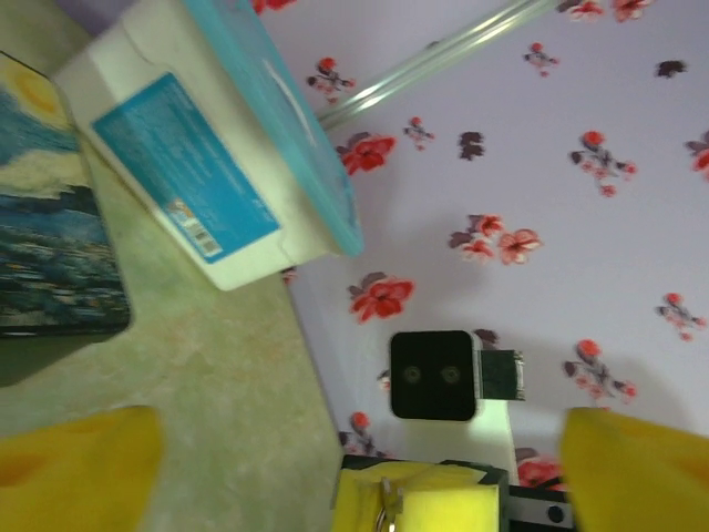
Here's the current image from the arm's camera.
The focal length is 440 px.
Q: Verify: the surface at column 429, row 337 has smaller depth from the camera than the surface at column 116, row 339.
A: yep
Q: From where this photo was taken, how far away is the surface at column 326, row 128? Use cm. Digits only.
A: 85.4
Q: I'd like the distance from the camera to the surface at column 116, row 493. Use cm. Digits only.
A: 7.7
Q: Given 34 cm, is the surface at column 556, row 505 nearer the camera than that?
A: yep
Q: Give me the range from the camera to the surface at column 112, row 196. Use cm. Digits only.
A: 42.5
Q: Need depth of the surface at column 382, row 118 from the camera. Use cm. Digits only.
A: 83.1
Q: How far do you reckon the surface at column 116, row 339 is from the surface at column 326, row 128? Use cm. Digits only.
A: 61.9
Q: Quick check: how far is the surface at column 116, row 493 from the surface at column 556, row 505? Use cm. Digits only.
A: 16.2
